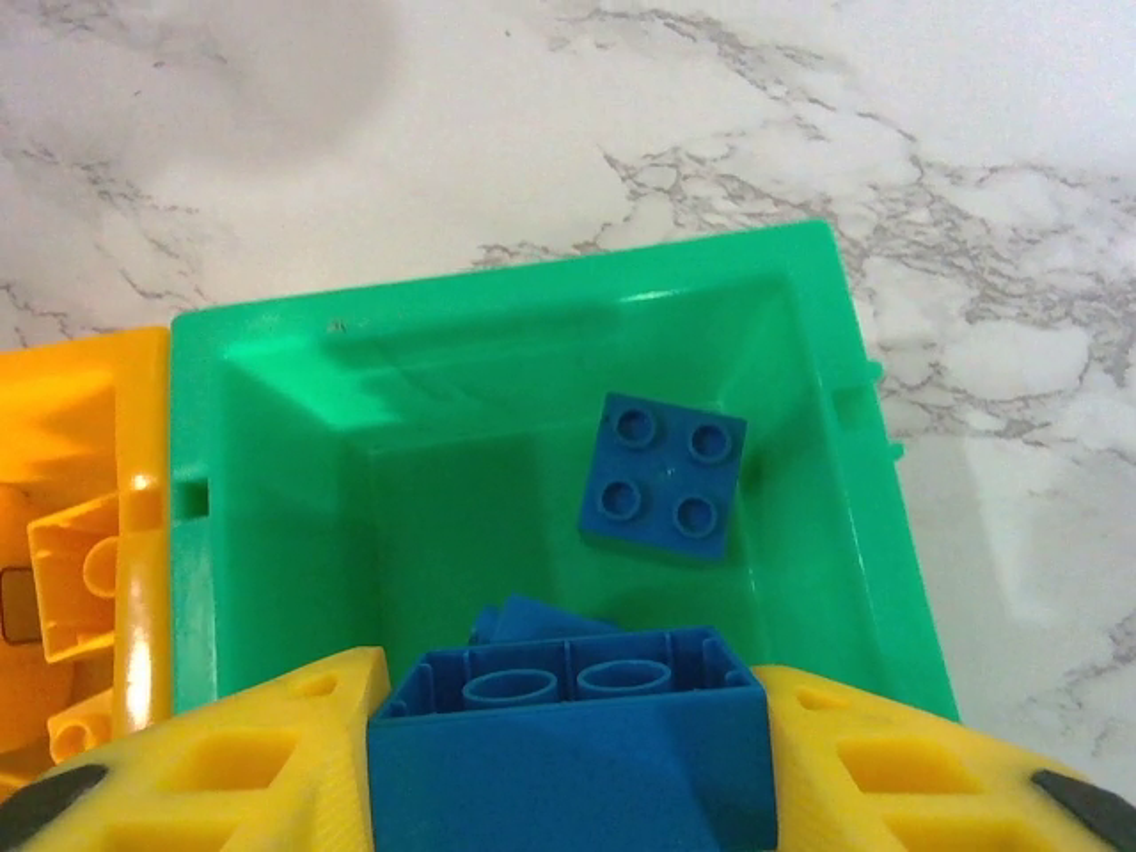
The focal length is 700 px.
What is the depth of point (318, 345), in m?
0.124
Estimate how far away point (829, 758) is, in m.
0.065
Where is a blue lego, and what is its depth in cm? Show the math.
Position in the image: (661, 489)
Opposite edges: (593, 463), (733, 490)
Span in the image = √((733 - 593)² + (490 - 463)²) = 143 px
Actual span ≈ 3.0 cm
Depth = focal length · actual span / span in the image = 700 · 3.0 / 143 = 14.7 cm
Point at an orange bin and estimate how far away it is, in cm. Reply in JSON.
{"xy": [84, 403], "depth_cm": 13.0}
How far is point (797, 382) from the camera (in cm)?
12.5
